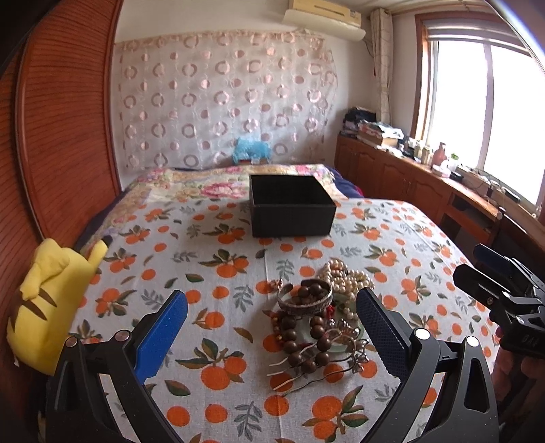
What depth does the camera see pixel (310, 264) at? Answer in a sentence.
The range from the camera to pixel (310, 264) is 28.3 centimeters.
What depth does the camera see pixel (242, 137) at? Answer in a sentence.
The range from the camera to pixel (242, 137) is 197.7 centimeters.
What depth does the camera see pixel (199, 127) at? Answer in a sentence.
The range from the camera to pixel (199, 127) is 178.0 centimeters.
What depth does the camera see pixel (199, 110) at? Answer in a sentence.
The range from the camera to pixel (199, 110) is 168.7 centimeters.
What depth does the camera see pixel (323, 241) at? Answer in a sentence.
The range from the camera to pixel (323, 241) is 32.7 centimeters.
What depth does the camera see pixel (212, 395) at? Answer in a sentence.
The range from the camera to pixel (212, 395) is 13.7 centimeters.
